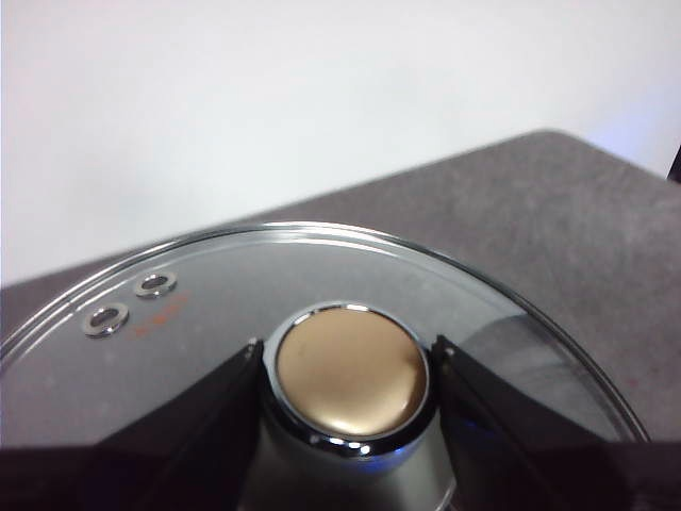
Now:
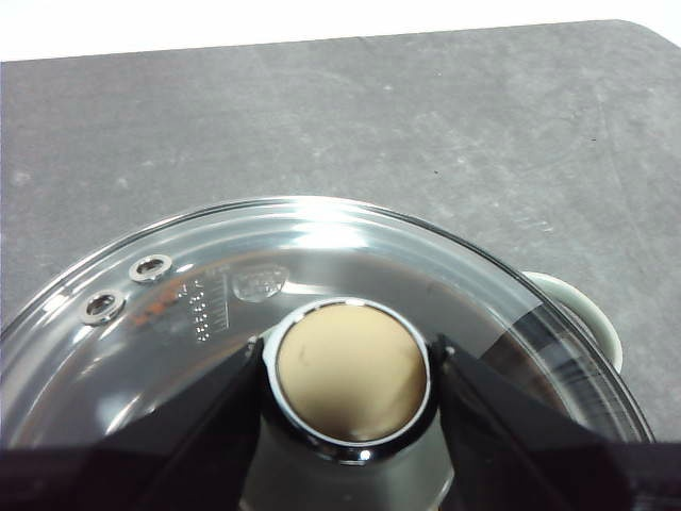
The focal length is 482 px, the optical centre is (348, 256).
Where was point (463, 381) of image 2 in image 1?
on the gripper
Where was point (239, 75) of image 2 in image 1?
hidden
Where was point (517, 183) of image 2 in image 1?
hidden
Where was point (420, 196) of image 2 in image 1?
hidden
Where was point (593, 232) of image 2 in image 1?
hidden
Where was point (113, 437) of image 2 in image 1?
on the gripper
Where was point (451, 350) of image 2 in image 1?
on the gripper
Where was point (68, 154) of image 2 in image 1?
hidden
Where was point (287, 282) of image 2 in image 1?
hidden
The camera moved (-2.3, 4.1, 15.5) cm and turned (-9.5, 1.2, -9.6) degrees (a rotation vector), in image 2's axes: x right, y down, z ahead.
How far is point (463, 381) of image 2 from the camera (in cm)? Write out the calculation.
Same point in image 1: it moves with the camera, so can't triangulate
Depth by eye ≈ 10.6 cm
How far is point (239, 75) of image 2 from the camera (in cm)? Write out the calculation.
Same point in image 1: hidden, so can't triangulate
Depth by eye ≈ 55.8 cm
